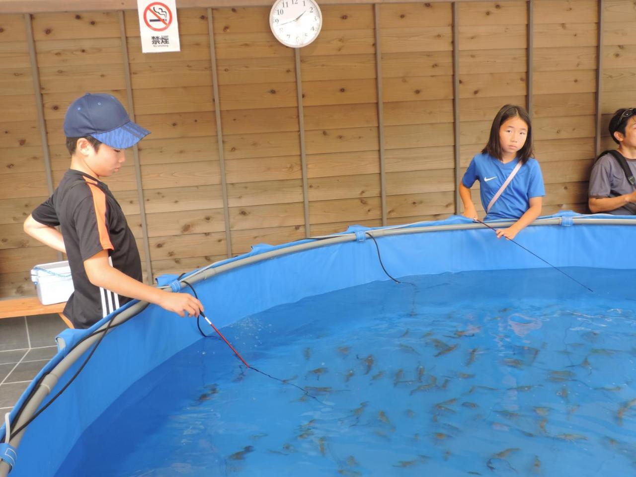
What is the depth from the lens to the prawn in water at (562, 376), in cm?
263.7
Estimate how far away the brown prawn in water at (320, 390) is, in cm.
261.7
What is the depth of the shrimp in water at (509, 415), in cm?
233.0
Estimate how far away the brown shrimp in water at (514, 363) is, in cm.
279.2
